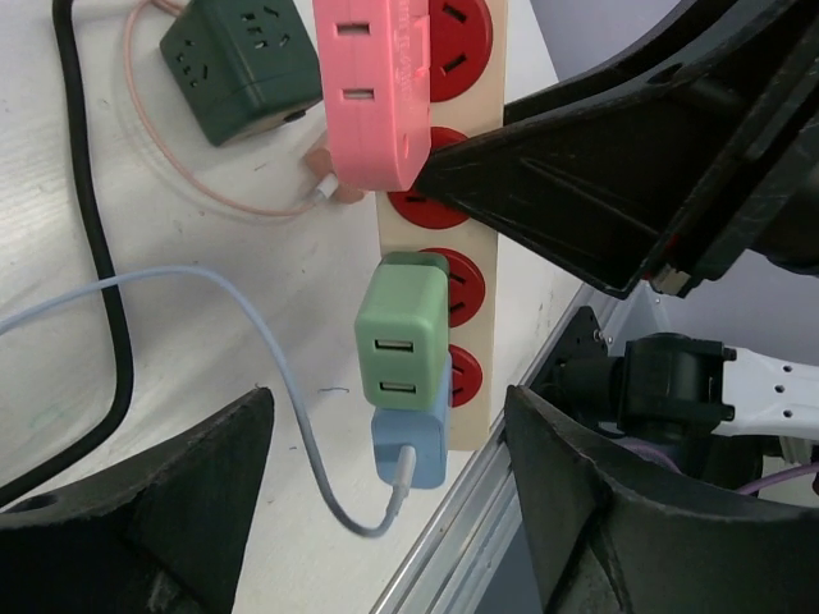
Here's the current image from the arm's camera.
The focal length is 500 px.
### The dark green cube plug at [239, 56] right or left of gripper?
left

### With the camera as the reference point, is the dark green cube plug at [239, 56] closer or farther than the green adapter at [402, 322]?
farther

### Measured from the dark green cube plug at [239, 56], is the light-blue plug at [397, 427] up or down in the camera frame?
down

